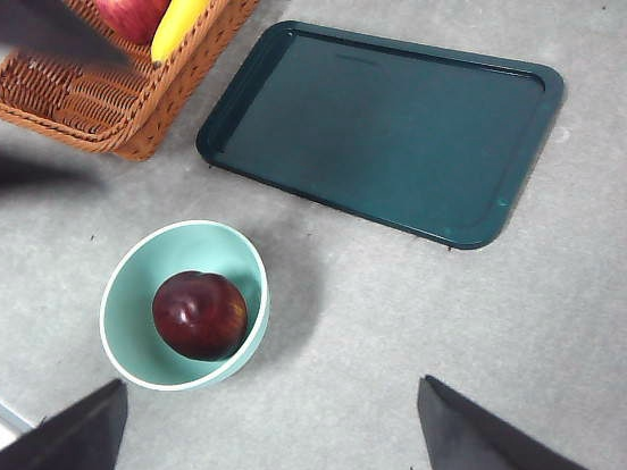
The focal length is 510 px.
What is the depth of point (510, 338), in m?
0.324
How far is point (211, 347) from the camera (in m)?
0.339
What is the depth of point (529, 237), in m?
0.347
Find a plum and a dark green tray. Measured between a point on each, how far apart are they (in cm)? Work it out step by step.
Plum: pixel (201, 315), depth ≈ 32.6 cm
Dark green tray: pixel (389, 126), depth ≈ 41.2 cm
Offset across the image ≈ 20.0 cm
Depth offset = 41.2 - 32.6 = 8.6 cm
Distance = sqrt(offset across the image^2 + depth offset^2) = sqrt(20.0^2 + 8.6^2) = 21.8 cm
